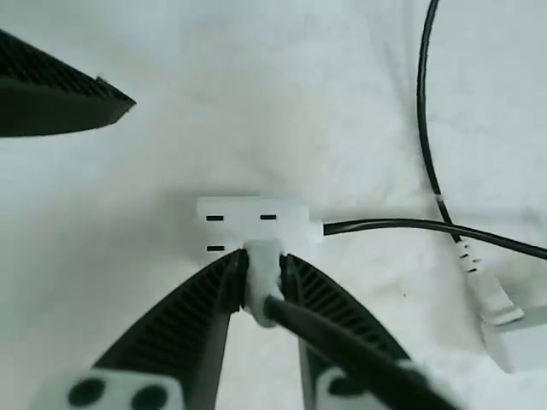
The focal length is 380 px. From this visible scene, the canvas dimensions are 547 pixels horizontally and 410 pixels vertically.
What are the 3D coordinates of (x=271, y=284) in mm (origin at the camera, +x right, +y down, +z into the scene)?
(-4, 24, 116)

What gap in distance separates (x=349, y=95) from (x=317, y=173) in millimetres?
42

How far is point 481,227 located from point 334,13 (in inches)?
5.00

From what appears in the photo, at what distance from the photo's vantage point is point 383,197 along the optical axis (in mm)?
183

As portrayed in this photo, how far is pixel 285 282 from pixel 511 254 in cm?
13.7

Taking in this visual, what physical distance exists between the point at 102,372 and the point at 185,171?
104 millimetres

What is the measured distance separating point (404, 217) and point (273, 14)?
4.47 inches

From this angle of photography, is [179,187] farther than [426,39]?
No

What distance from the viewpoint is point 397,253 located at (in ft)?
0.599

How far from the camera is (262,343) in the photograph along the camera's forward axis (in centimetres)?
16.9

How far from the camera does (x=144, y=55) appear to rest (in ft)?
0.551

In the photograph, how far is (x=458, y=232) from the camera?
7.29 inches

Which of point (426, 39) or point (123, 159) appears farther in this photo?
point (426, 39)

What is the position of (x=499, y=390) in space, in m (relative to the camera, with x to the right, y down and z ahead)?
(0.105, 0.090, 0.187)

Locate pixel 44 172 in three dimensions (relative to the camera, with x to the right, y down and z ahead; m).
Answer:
(-0.097, -0.014, 0.157)

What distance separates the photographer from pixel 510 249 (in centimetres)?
19.2

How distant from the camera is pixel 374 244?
18.1 centimetres

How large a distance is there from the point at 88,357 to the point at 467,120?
204mm

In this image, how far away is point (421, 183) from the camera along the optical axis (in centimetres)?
18.7

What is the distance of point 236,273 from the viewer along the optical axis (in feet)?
0.390

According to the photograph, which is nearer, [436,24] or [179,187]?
[179,187]
